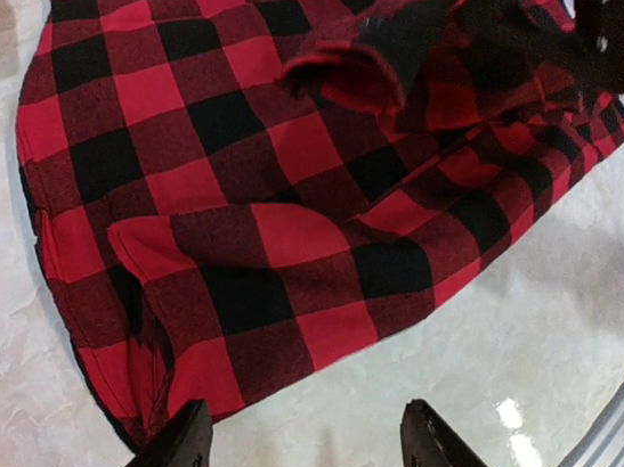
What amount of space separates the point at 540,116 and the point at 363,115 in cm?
17.7

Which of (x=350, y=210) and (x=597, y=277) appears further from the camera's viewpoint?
(x=597, y=277)

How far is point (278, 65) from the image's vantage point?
26.3 cm

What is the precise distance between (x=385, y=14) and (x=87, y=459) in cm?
25.2

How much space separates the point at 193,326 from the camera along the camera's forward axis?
0.19 metres

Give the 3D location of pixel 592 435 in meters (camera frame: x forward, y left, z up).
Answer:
(0.231, -0.229, -0.167)

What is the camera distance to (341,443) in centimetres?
19.3

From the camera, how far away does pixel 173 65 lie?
9.18 inches

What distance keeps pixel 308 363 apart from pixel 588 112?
386 millimetres

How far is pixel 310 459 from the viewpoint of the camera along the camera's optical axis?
0.19m

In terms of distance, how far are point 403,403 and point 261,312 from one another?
3.90 inches

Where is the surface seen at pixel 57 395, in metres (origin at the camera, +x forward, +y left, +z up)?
(0.163, 0.134, -0.088)

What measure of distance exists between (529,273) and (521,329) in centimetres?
4.5

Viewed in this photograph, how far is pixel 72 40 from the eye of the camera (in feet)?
0.69

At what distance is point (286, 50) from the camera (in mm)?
269

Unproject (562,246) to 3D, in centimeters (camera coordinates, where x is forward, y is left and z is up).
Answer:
(28.1, -21.2, -1.3)

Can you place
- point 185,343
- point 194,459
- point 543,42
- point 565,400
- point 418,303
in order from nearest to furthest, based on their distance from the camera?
1. point 194,459
2. point 543,42
3. point 185,343
4. point 418,303
5. point 565,400

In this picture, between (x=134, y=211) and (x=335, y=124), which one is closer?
(x=134, y=211)

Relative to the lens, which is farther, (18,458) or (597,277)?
(597,277)

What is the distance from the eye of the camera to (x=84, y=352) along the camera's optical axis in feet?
0.54

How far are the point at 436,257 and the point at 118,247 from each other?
0.533ft

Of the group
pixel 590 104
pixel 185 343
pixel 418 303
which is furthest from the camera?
pixel 590 104

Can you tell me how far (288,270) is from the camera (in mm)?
186
